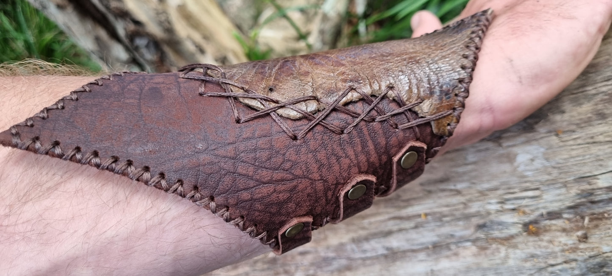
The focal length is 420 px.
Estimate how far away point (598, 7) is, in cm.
20.2
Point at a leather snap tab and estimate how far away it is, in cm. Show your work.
Pixel: (405, 166)
Edges: (383, 196), (423, 143)
Size in pixels = √((423 − 383)² + (196 − 143)²) = 66 px
Real size ≈ 3.1 cm
Depth = focal length × real size / size in pixels = 420 × 3.1 / 66 = 19.7 cm
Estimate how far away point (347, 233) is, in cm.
25.3
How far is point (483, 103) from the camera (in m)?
0.205
